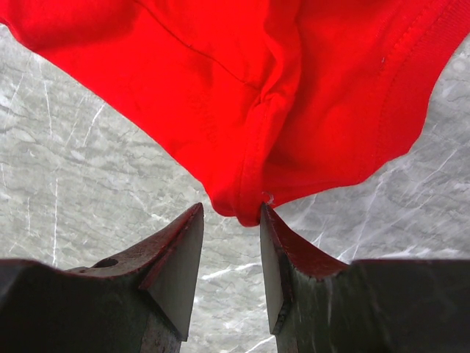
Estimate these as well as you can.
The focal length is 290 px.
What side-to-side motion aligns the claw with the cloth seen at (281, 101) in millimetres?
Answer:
right 25
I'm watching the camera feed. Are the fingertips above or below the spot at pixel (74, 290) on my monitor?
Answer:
above
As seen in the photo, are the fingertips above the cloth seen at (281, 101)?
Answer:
no
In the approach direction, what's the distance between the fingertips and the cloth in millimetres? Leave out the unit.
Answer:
35
